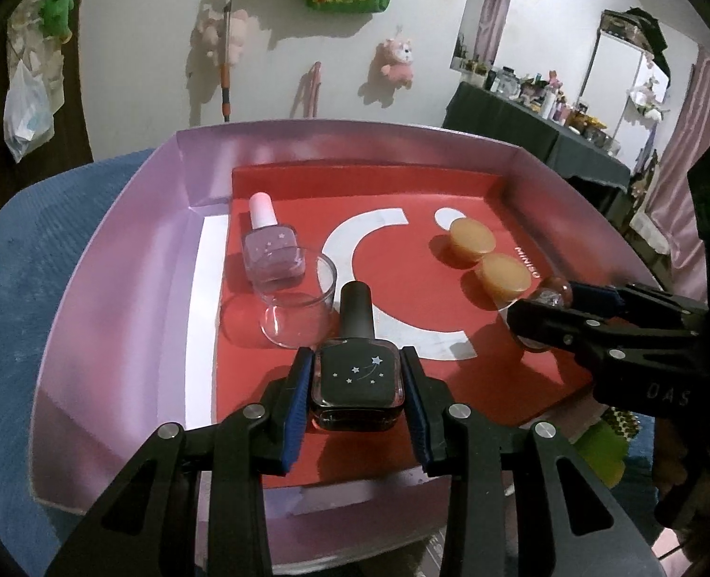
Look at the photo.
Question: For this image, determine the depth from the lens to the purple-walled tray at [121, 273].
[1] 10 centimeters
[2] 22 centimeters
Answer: 1

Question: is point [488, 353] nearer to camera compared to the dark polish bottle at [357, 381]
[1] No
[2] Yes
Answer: 1

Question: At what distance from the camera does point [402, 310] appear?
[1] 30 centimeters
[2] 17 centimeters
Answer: 2

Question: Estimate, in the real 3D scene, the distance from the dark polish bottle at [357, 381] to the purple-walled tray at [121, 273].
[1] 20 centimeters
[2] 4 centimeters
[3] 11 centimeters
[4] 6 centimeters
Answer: 3

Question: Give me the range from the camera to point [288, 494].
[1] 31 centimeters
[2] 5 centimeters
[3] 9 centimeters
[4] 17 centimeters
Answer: 3

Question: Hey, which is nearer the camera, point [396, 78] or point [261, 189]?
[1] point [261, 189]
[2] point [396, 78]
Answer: 1

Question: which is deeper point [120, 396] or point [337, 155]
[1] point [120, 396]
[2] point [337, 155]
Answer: 2

